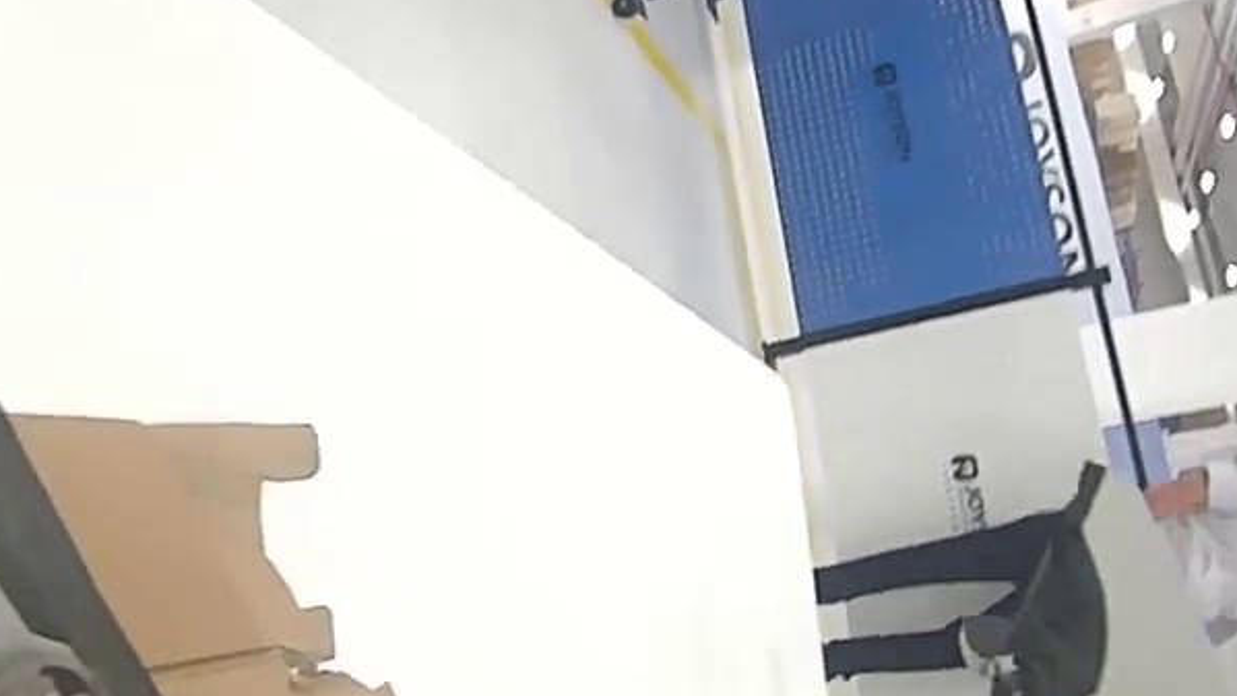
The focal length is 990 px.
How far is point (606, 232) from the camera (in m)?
2.43
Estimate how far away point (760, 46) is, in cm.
396.1
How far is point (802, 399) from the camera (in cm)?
372.2
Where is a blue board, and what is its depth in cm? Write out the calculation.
Location: (909, 178)
Edges: (769, 147), (1018, 89)
Size in the image = √((1018 − 769)² + (147 − 89)²) = 256 px
Real size ≈ 91.7 cm
Depth = focal length × real size ÷ size in the image = 990 × 91.7 ÷ 256 = 354.6 cm
